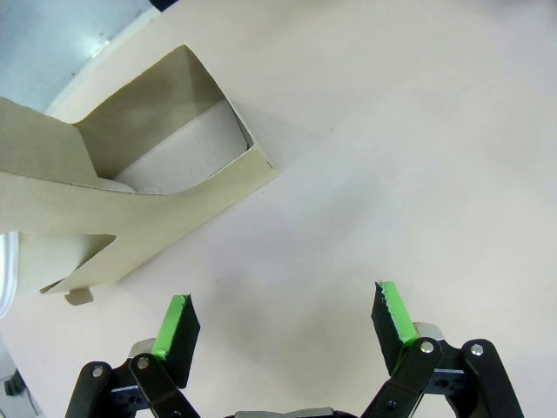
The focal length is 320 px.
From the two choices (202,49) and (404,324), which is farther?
(202,49)

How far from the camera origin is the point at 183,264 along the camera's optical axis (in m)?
0.254

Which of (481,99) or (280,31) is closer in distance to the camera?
(481,99)

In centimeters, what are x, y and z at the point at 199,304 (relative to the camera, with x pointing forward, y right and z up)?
(24.9, -6.5, -7.5)

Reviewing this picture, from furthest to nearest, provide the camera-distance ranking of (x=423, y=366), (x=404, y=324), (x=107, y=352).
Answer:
1. (x=107, y=352)
2. (x=404, y=324)
3. (x=423, y=366)

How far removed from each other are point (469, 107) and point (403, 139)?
0.073m

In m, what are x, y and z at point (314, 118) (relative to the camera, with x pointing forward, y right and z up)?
(0.247, 0.029, 0.077)

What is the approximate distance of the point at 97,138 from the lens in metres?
0.199

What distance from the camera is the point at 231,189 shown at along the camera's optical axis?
21.4cm

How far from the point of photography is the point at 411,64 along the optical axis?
23.8 centimetres

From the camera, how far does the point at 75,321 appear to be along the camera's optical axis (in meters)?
0.268

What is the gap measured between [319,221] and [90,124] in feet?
0.595

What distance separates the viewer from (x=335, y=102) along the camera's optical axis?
0.805 feet

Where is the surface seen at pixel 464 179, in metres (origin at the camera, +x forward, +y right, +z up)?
(0.225, 0.151, 0.027)

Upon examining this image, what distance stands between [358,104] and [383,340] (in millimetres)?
192

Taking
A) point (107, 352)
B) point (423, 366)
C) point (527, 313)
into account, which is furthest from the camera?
point (107, 352)

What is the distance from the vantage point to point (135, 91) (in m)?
0.180

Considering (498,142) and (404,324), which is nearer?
(404,324)

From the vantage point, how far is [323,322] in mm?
233

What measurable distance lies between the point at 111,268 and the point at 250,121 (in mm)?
162

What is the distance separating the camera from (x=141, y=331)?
0.255 m

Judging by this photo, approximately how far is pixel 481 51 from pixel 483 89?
4.3 centimetres

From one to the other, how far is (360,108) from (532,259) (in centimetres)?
20.1
